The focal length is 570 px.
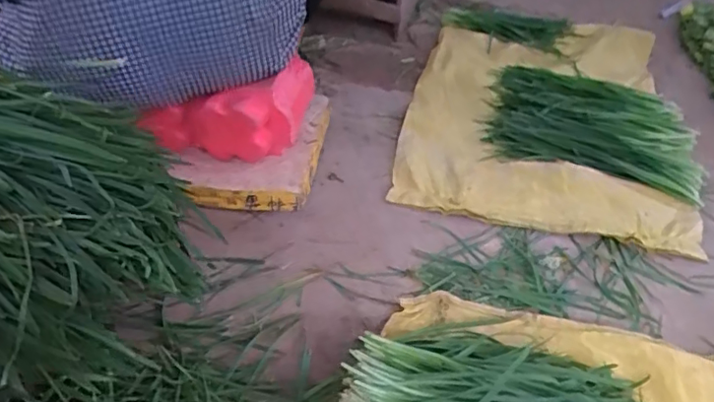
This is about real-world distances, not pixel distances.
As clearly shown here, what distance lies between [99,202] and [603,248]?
78.1 centimetres

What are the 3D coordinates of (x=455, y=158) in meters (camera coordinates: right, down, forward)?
(0.193, -0.084, 1.127)

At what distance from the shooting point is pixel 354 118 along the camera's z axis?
48.50 inches

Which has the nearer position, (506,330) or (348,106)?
(506,330)

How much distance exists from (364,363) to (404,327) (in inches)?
6.57

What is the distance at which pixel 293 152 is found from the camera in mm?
991

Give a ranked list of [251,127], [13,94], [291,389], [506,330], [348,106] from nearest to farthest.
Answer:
[13,94], [291,389], [506,330], [251,127], [348,106]

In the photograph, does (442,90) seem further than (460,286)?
Yes

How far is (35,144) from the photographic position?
571mm

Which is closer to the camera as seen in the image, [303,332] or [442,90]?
[303,332]

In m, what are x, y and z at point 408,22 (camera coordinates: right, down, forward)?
(0.143, -0.500, 1.612)

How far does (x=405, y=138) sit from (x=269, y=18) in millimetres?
428

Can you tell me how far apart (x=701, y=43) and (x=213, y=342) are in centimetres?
152.1

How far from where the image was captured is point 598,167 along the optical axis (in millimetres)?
1117

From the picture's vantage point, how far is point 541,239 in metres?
0.98

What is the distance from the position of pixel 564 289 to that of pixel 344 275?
34.4cm

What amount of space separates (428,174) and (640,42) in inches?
32.01

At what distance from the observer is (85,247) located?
0.54 m

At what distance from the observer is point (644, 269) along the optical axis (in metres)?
0.94

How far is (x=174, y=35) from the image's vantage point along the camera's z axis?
66.3 cm

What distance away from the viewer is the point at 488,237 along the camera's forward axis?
3.216ft

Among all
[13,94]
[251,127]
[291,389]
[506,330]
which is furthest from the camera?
[251,127]

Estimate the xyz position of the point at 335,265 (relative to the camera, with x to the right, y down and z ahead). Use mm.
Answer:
(-34, 100, 892)
